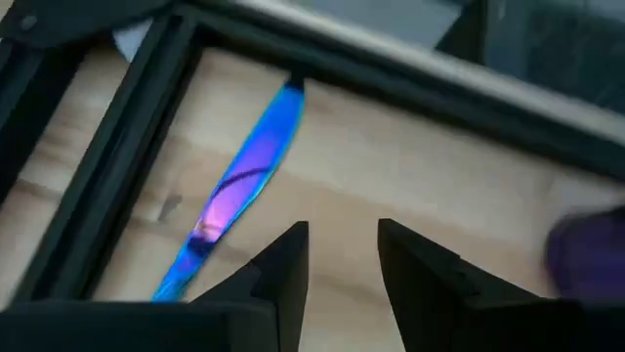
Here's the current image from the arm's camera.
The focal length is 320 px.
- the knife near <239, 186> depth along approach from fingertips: 0.051 meters
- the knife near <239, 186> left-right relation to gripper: left
